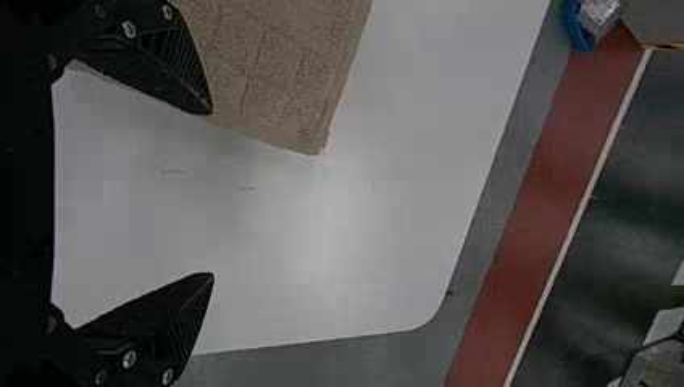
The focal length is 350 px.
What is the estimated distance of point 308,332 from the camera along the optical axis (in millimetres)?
322

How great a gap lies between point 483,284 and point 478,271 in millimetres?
125

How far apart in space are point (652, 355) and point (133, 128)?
6.91m

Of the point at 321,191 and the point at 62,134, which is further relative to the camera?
the point at 321,191

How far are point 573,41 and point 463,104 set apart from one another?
74.74 inches

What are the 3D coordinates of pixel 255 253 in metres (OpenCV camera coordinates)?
(-0.071, 0.048, 0.270)

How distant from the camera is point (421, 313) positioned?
0.41 m

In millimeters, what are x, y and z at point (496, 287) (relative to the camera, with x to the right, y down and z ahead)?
(911, 588, 2136)

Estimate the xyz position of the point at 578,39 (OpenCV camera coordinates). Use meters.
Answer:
(1.164, -0.769, 1.748)

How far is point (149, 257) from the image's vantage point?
0.23 meters

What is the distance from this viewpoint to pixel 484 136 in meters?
0.38

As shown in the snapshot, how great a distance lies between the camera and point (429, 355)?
6.421 feet

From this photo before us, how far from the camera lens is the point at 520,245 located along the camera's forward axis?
2.14m

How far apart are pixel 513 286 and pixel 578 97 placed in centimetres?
121.1

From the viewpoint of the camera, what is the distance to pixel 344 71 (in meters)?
0.25

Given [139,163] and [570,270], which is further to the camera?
[570,270]

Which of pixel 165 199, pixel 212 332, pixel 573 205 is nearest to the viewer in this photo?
pixel 165 199

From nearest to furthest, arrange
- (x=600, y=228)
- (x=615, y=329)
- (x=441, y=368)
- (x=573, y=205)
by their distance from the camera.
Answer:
(x=441, y=368)
(x=573, y=205)
(x=600, y=228)
(x=615, y=329)

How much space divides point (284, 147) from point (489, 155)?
25.2 cm

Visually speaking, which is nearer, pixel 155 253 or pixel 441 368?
pixel 155 253

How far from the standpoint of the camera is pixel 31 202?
95 mm

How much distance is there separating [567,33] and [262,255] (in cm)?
208.6

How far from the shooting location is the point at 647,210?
127.78 inches
